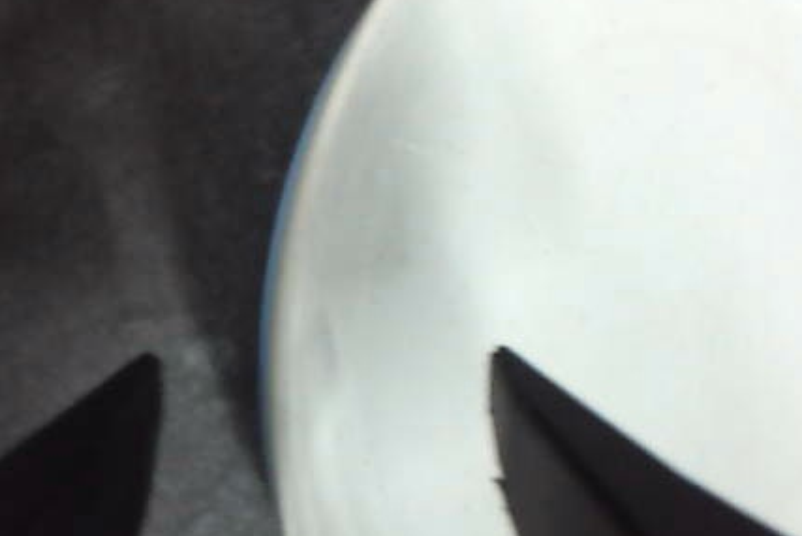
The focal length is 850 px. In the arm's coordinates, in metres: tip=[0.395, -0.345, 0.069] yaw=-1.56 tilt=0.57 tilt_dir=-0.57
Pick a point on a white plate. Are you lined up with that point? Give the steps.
White plate: pixel (611, 141)
Spot straight below the gripper: (302, 364)
Error right in the image ≈ 0.071 m
Error up in the image ≈ 0.041 m
Image right, in the arm's axes = (cos(yaw), sin(yaw)) = (cos(-1.56), sin(-1.56)) = (0.011, -1.000)
Image up, in the arm's axes = (-sin(yaw), cos(yaw)) = (1.000, 0.011)
Move = error right * image right + error up * image up = 0.071 * (0.011, -1.000) + 0.041 * (1.000, 0.011) = (0.042, -0.071) m
Goal = tip + move = (0.395, -0.345) + (0.042, -0.071) = (0.437, -0.416) m
Length of the move = sqrt(0.042^2 + (-0.071)^2) = 0.082 m
Lined up (within 0.02 m)? 0.082 >= 0.02, so no
